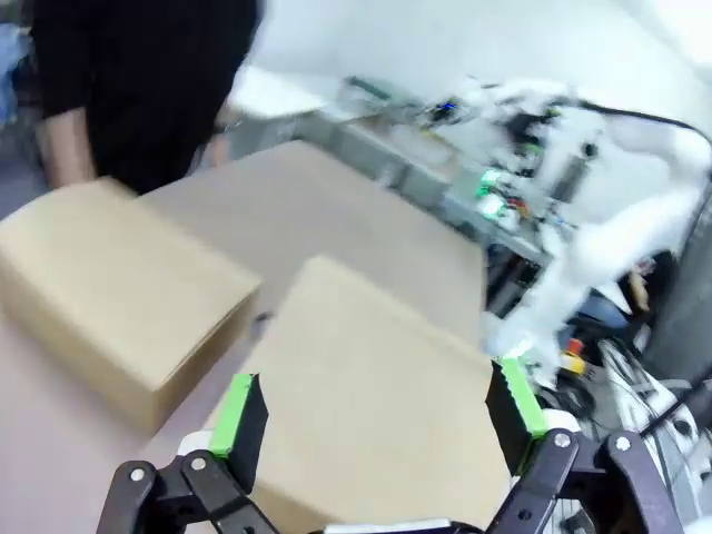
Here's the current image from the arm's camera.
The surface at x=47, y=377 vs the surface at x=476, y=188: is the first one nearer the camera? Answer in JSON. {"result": true}
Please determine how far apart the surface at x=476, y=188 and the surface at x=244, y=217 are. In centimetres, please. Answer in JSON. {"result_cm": 193.3}
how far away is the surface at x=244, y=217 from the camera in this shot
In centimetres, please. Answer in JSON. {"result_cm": 64.4}
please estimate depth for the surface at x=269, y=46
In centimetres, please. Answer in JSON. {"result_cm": 263.2}
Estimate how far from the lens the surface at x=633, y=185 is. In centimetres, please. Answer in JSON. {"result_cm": 262.6}
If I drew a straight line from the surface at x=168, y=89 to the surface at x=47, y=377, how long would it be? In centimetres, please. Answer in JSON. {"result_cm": 46.1}
